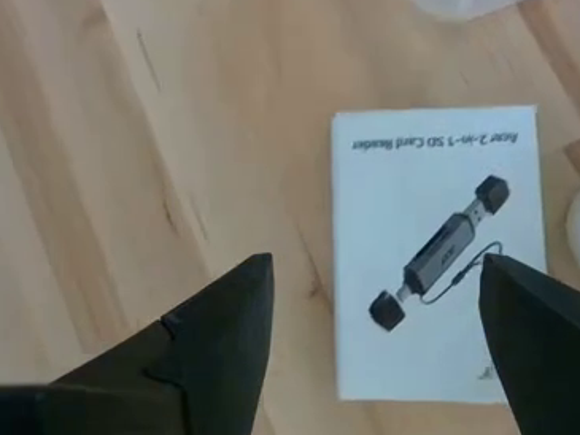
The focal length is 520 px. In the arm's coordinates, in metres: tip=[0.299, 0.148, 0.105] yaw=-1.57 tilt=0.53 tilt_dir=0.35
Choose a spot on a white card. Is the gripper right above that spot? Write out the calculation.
White card: pixel (436, 273)
Spot straight below the gripper: (413, 275)
Offset right in the picture ≈ 0.009 m
Offset up in the picture ≈ 0.001 m
Picture right, in the arm's axes = (cos(yaw), sin(yaw)) = (cos(-1.57), sin(-1.57)) = (0.001, -1.000)
Picture up, in the arm's axes = (-sin(yaw), cos(yaw)) = (1.000, 0.001)
Move = offset right × picture right + offset up × picture up = 0.009 × (0.001, -1.000) + 0.001 × (1.000, 0.001) = (0.001, -0.009) m
Goal = tip + move = (0.299, 0.148) + (0.001, -0.009) = (0.300, 0.139) m
Length of the move = √(0.001² + (-0.009)²) = 0.009 m
Lined up (within 0.02 m)? 0.009 < 0.02, so yes
